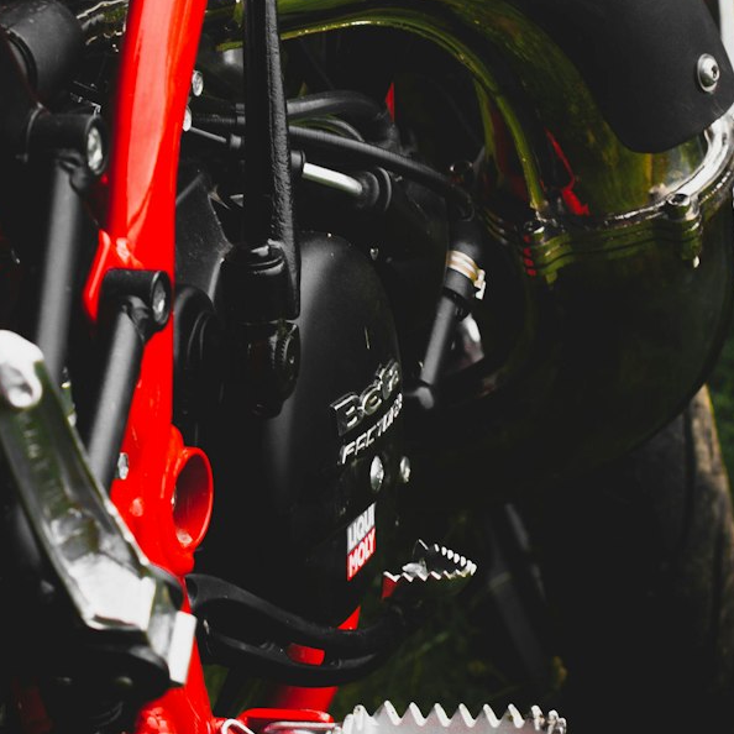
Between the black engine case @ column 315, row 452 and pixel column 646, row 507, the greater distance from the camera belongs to pixel column 646, row 507.
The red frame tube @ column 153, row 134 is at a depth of 105.6 centimetres.
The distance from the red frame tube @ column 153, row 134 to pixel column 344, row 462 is 21.0 centimetres.
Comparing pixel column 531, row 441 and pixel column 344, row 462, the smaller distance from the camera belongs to pixel column 344, row 462.
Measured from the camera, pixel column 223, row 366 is 113.3 centimetres away.
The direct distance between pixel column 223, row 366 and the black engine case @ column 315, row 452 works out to 6.7 centimetres.
